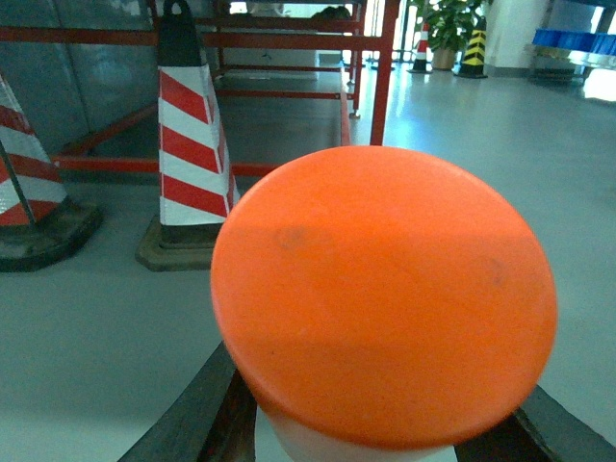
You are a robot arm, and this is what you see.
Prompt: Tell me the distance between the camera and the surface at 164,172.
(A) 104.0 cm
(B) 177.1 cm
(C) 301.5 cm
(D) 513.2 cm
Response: A

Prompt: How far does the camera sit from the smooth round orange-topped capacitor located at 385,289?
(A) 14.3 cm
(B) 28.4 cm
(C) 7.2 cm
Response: C

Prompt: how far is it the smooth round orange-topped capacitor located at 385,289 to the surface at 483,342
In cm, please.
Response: 1.9 cm.

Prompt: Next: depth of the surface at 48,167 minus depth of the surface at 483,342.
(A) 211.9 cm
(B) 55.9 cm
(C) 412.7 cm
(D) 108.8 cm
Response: D

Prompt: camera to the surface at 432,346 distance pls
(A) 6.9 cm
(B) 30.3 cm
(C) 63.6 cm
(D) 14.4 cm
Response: A

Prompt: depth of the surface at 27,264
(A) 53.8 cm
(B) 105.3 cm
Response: B

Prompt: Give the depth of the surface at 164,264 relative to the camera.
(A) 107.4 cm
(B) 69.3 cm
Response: A

